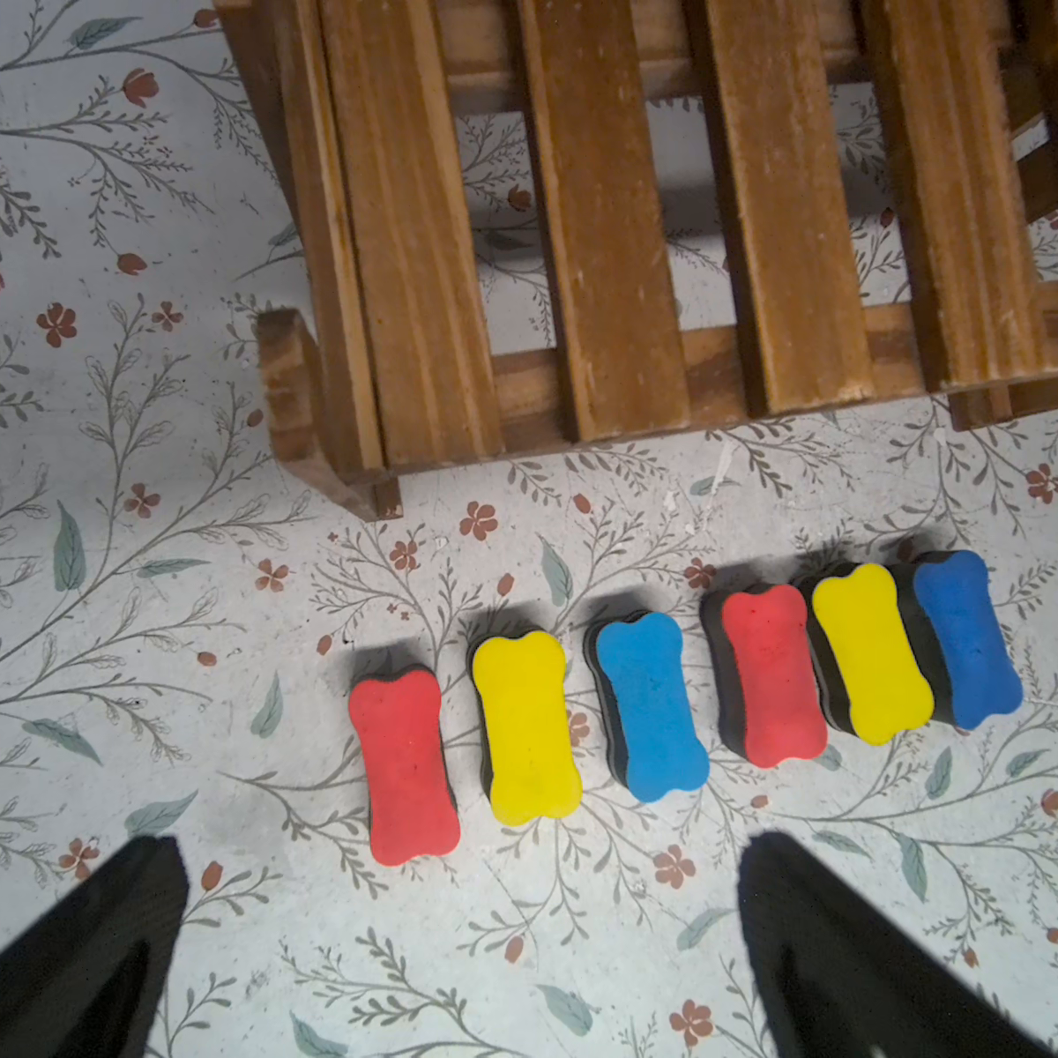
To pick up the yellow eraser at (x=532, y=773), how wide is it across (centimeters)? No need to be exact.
About 3 centimeters.
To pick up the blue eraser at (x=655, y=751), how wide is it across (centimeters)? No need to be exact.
About 3 centimeters.
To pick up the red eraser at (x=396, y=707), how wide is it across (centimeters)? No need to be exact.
About 3 centimeters.
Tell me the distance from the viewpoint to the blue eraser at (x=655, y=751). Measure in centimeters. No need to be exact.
About 24 centimeters.
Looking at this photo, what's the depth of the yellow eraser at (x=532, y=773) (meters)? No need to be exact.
About 0.24 meters.
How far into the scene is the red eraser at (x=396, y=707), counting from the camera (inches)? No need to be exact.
About 9 inches.
